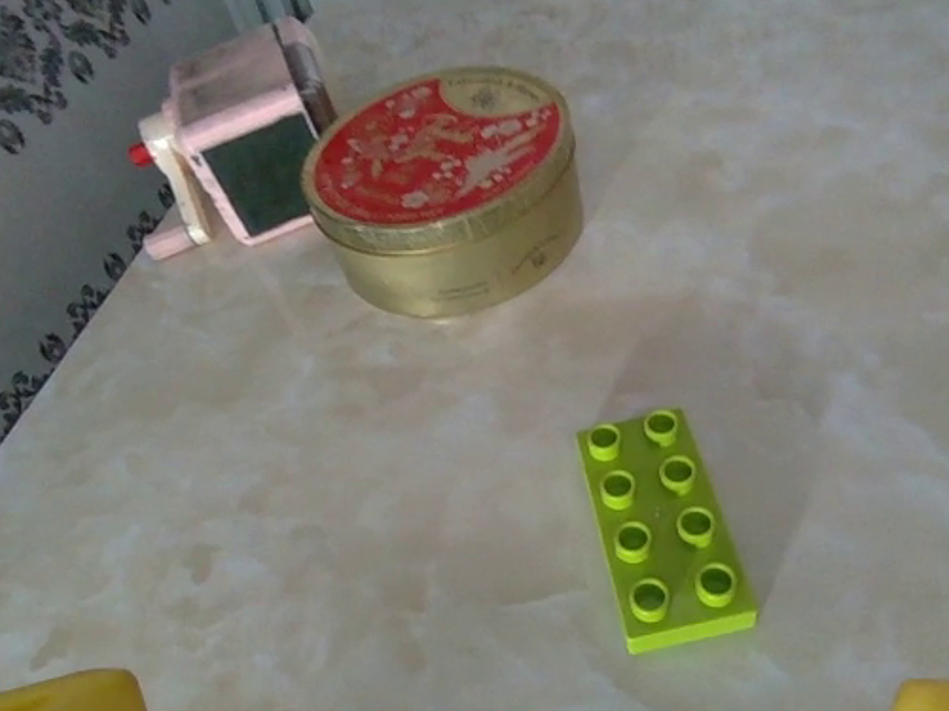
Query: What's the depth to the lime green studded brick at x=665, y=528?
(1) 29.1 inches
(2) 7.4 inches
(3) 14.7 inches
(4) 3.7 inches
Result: (2)
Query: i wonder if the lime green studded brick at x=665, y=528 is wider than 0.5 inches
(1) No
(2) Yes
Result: (2)
